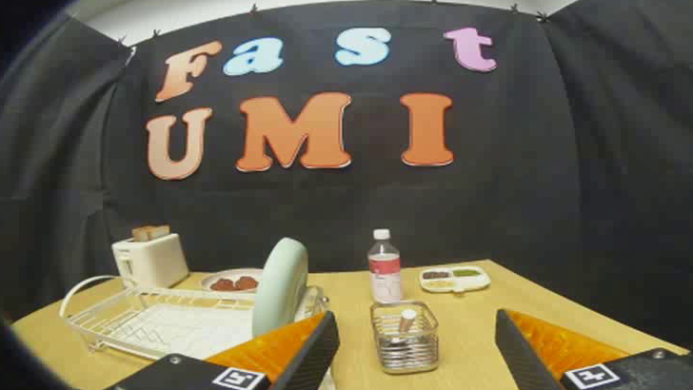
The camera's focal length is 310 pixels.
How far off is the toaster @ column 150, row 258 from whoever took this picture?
62.0cm
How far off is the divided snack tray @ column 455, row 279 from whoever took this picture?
64.6cm
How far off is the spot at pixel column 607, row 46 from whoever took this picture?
59.0cm
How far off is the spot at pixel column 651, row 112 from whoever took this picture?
50.0cm
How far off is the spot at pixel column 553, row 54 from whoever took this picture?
82.3cm
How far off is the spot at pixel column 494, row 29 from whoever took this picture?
84.5cm
